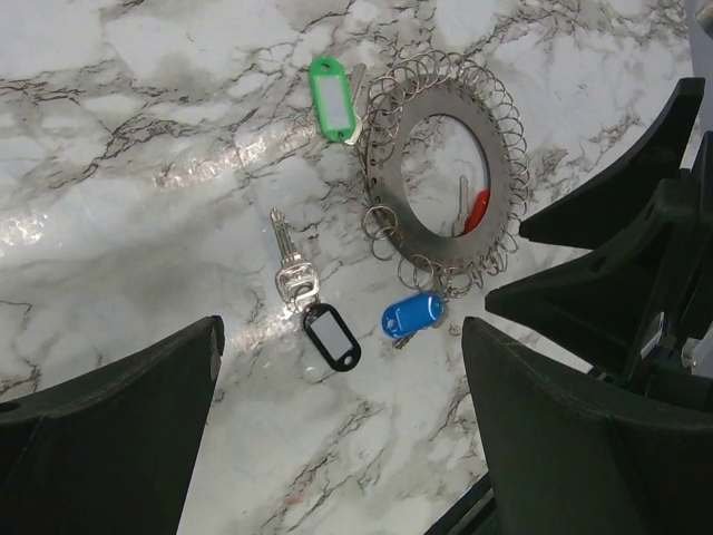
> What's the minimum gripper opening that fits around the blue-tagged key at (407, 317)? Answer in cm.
~2.1 centimeters.
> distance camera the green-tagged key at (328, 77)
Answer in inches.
~10.0 inches.
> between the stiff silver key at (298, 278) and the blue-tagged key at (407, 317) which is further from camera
The blue-tagged key.
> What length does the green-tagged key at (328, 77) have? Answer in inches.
~1.9 inches.
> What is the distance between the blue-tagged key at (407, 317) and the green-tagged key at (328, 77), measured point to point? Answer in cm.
~15.6 centimeters.
